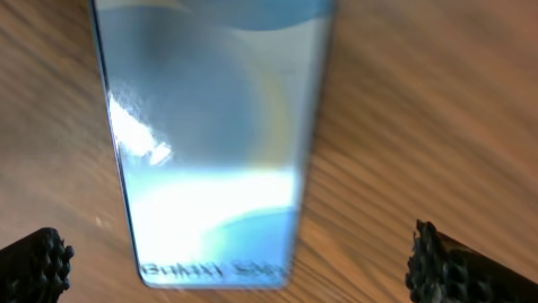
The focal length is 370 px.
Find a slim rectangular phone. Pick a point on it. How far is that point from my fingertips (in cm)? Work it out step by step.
Where the fingertips would meet: at (238, 247), depth ≈ 9.5 cm
Slim rectangular phone: at (211, 22), depth ≈ 11.7 cm
Forward = object depth - fingertip depth = 11.7 - 9.5 = 2.2 cm
Right of the fingertips ≈ -0.9 cm
Down from the fingertips ≈ -6.4 cm
Straight-line distance = √(forward² + right² + down²) = √(2.2² + (-0.9)² + (-6.4)²) = 6.8 cm
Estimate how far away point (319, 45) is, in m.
0.12
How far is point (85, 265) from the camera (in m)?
0.19
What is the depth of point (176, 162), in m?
0.14
